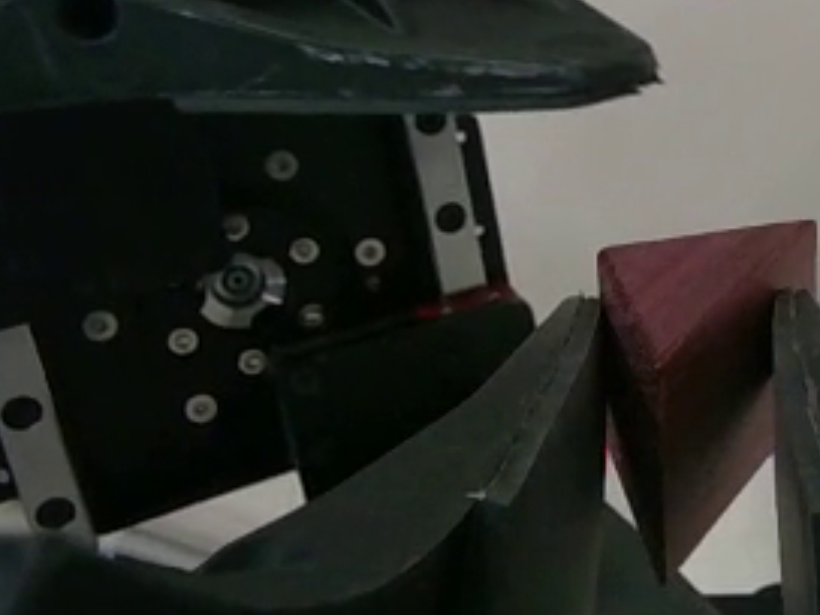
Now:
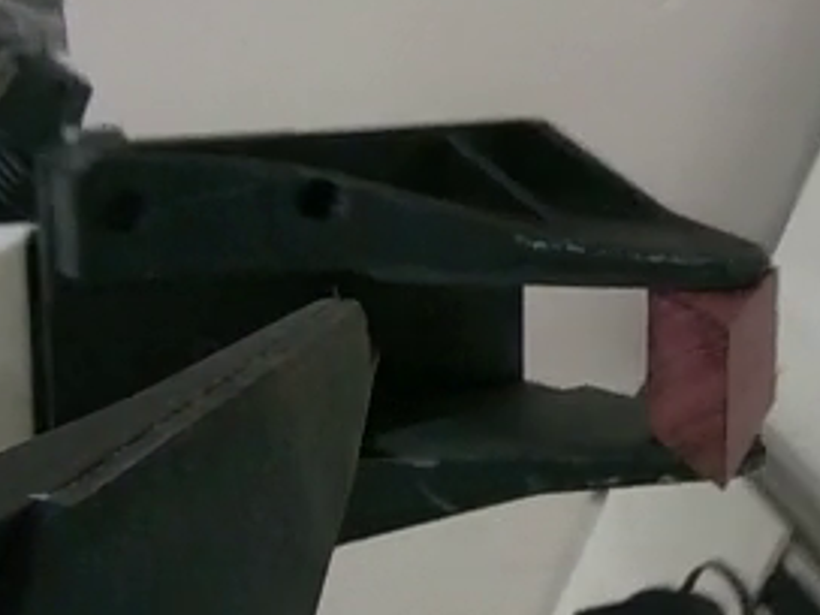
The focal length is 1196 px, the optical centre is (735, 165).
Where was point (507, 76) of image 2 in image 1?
[746, 3]
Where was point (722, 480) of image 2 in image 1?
moved
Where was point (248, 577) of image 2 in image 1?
on the gripper
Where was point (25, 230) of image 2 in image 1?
moved
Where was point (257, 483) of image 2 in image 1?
on the gripper
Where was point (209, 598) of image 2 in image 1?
on the gripper
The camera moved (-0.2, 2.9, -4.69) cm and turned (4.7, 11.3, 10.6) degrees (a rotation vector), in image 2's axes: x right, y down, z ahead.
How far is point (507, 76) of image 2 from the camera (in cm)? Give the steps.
Match in image 1: (746, 3)
Lens distortion: small
With the camera's turn undone = (746, 3) rotated by (-4.7, -11.3, -10.6) degrees = (488, 122)
Disparity in y = 122 - 76 = 46 px
Pixels from centre = 122 - 165 = -43 px
Depth = (focal length * move down - pixels from centre * move ahead) / disparity = (1196 * 2.9 - (-43) * (-4.69)) / 46 = (3468.4 - 201.67) / 46 = 3266.73 / 46 = 71.0 cm
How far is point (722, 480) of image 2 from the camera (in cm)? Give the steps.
Match in image 1: it moved, so can't triangulate
Estimated depth: about 20.3 cm
